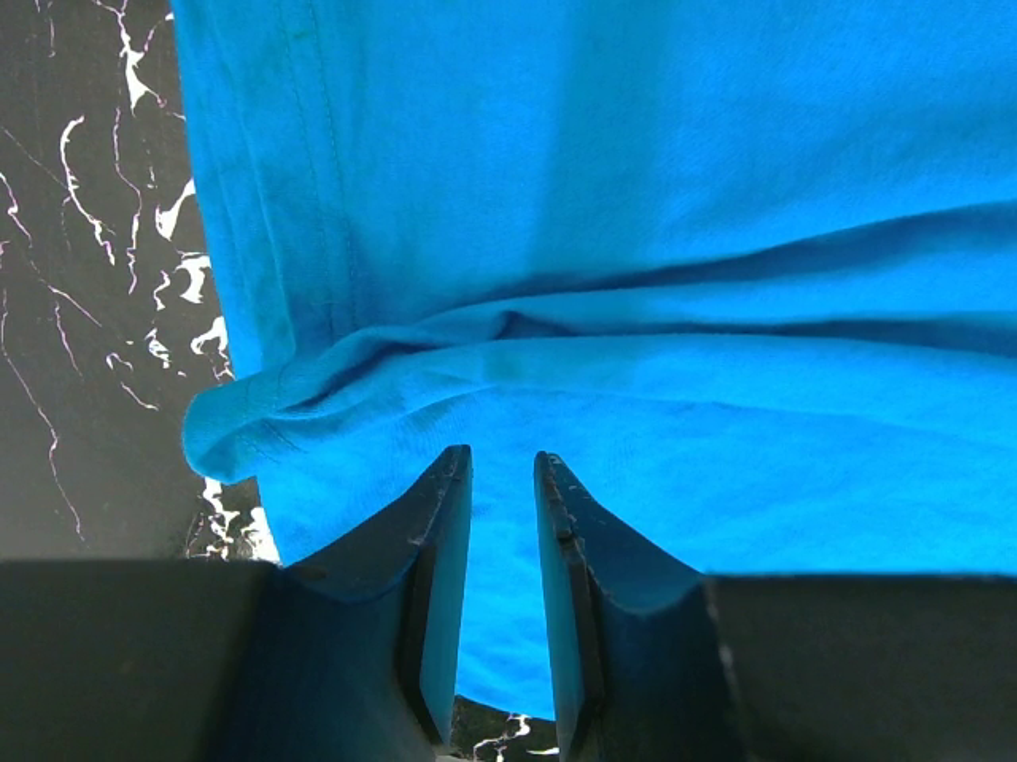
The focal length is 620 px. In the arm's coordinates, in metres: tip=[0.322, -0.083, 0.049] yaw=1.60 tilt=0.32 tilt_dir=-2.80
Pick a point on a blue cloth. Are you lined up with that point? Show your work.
Blue cloth: at (636, 191)
Spot straight below the gripper: (516, 394)
Offset right in the image ≈ 0.027 m
Offset up in the image ≈ 0.058 m
Image right, in the arm's axes = (cos(yaw), sin(yaw)) = (cos(1.60), sin(1.60)) = (-0.029, 1.000)
Image up, in the arm's axes = (-sin(yaw), cos(yaw)) = (-1.000, -0.029)
Move = offset right · image right + offset up · image up = 0.027 · (-0.029, 1.000) + 0.058 · (-1.000, -0.029) = (-0.059, 0.025) m
New position = tip + move = (0.322, -0.083) + (-0.059, 0.025) = (0.263, -0.058) m
Distance to move = √((-0.059)² + 0.025²) = 0.064 m
Lined up (within 0.02 m)? 0.064 ≥ 0.02, so no
